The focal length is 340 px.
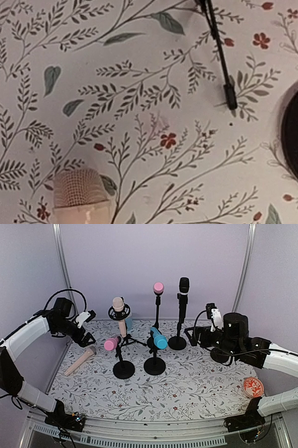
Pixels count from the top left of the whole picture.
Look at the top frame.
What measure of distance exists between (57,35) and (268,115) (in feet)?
0.745

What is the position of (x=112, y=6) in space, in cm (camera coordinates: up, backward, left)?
(10.9, -33.8, 3.8)

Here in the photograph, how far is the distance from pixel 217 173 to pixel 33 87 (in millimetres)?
200

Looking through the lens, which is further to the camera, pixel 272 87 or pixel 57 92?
pixel 57 92

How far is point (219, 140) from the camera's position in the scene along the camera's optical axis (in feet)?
0.954

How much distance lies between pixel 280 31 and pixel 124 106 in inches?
6.54

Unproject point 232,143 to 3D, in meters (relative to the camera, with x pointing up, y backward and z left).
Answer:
(-0.027, -0.288, -0.072)

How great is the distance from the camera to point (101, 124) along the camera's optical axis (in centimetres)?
31.3

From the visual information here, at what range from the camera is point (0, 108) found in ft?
1.103

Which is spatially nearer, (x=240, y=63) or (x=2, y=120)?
(x=240, y=63)

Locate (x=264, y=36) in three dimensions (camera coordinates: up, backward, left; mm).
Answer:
(72, -303, -110)

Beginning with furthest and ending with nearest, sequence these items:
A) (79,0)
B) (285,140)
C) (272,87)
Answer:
(79,0) → (272,87) → (285,140)

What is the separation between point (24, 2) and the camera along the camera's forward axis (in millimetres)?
360

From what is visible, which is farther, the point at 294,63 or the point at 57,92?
the point at 57,92

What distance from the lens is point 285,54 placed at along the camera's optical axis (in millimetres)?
296

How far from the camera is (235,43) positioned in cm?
30.7

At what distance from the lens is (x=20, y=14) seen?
1.173 feet

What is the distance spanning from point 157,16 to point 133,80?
0.230 feet

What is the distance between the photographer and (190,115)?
0.300 meters

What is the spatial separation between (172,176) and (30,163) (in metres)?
0.140

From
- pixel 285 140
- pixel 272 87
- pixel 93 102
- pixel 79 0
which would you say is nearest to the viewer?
pixel 285 140

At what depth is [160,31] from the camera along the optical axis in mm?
322

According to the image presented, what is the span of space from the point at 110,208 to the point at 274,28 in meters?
0.229
